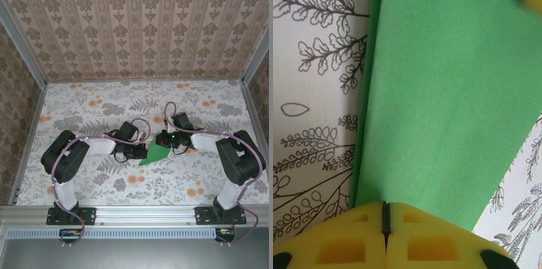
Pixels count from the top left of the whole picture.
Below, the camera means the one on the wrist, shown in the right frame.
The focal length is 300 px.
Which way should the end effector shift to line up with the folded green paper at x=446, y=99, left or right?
right
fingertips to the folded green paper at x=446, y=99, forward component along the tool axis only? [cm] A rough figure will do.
2
